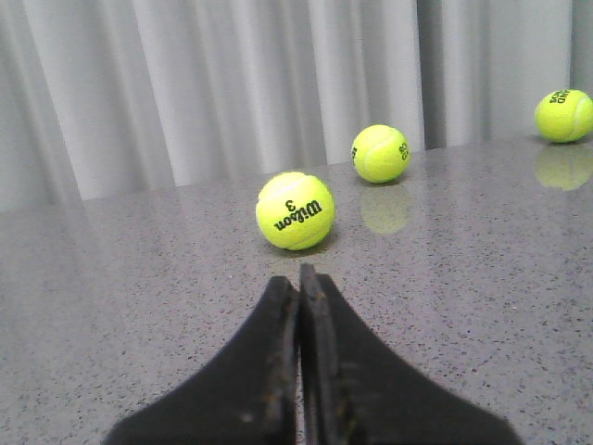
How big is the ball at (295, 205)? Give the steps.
True size ≈ 6.6 cm
Edges: (295, 171), (295, 249)
Size in pixels = 249 - 171 = 78 px
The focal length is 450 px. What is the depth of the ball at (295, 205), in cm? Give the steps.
Depth = focal length · true size / size in pixels = 450 · 6.6 / 78 = 38.1 cm
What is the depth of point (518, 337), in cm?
24.9
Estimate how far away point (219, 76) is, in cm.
64.5
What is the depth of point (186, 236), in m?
0.47
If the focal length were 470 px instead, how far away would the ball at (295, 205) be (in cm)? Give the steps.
Depth = focal length · true size / size in pixels = 470 · 6.6 / 78 = 39.8 cm
